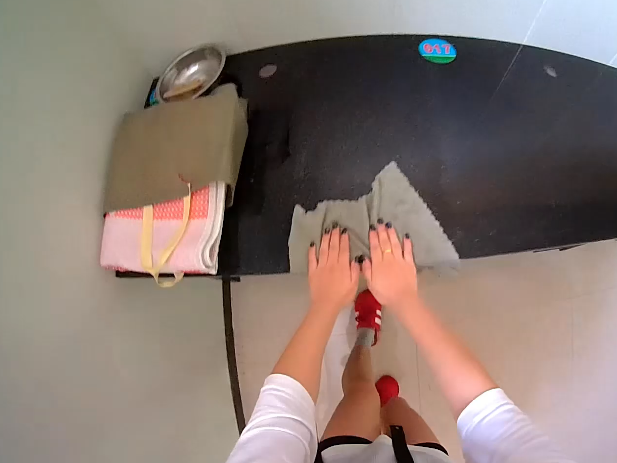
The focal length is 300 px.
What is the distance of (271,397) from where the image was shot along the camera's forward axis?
0.30 m

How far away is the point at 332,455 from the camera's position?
47.5cm

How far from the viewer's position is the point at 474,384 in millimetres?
278

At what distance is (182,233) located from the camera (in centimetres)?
56.1

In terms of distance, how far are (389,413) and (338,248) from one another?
49.1 centimetres

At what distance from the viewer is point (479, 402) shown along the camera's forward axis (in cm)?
25.1

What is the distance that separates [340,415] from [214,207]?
56.1 cm

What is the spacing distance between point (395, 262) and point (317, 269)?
136 mm

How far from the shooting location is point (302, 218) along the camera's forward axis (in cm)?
56.8

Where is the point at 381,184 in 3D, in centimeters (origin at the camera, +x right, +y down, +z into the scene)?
(13.6, -9.0, 55.2)

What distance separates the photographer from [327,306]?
464 mm

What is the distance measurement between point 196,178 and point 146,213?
15.0 centimetres

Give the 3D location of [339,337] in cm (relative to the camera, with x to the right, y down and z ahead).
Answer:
(21.1, 79.1, 216.0)

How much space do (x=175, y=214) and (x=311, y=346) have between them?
0.39 metres

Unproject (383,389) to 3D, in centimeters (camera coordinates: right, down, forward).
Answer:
(29.3, 67.7, 112.9)

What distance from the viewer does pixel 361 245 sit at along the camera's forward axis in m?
0.53

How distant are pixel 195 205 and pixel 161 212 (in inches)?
3.55

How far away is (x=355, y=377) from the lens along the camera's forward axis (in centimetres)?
82.0
